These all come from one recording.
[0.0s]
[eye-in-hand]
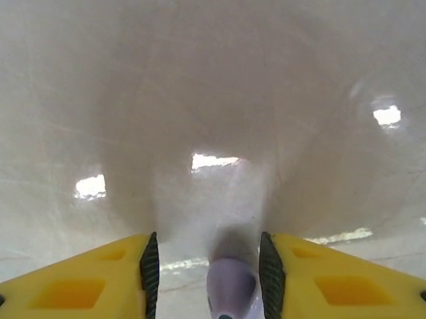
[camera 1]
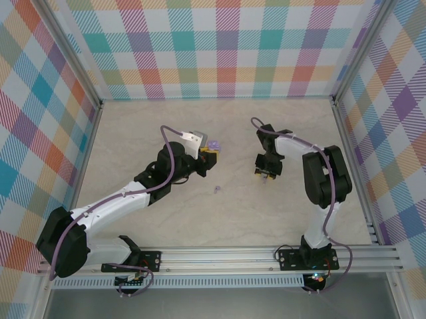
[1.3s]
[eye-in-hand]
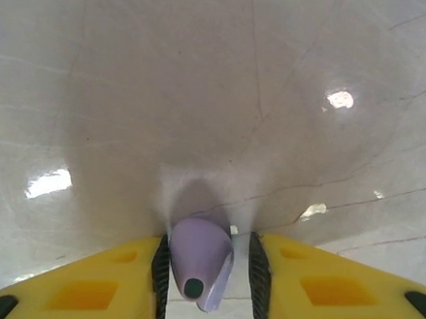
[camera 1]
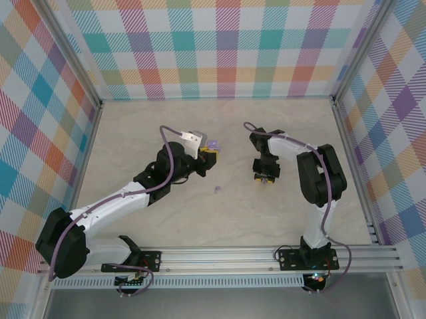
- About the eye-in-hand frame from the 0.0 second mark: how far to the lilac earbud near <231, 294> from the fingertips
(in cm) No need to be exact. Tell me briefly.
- Around 1 cm to the lilac earbud near <231, 294>.
